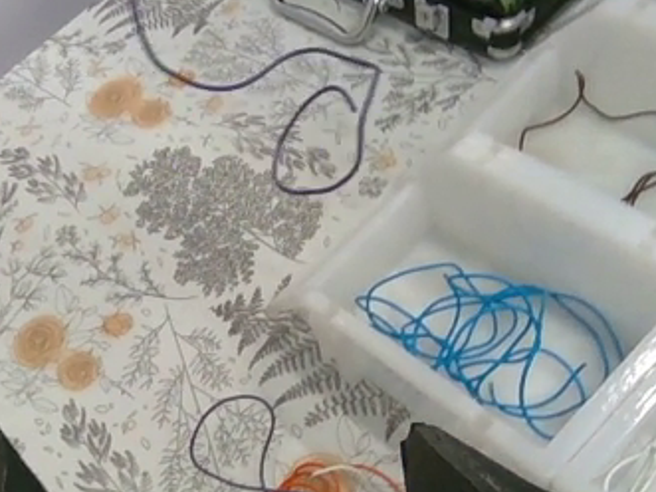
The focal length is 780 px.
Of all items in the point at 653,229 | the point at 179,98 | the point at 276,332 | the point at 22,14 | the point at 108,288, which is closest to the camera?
the point at 653,229

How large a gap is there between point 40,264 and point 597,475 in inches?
15.13

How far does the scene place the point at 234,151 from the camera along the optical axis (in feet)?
1.841

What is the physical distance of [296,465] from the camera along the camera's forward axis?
1.367ft

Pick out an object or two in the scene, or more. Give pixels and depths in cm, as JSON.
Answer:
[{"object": "table", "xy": [268, 118], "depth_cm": 57.5}]

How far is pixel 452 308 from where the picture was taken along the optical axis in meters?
0.457

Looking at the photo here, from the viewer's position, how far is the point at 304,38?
61.8 cm

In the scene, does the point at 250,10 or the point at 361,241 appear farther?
the point at 250,10

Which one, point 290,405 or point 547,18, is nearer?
point 290,405

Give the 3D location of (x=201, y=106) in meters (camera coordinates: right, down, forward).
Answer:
(-0.096, -0.104, 0.595)

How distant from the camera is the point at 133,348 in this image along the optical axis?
1.569 ft

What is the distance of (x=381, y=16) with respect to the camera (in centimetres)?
61.4

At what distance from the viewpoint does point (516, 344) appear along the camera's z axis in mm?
437

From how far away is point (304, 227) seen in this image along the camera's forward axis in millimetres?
511

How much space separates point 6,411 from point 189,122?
251 millimetres

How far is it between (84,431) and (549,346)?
27.0cm

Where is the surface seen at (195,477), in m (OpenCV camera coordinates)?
(-0.074, 0.129, 0.421)

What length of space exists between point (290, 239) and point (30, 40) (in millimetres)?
387
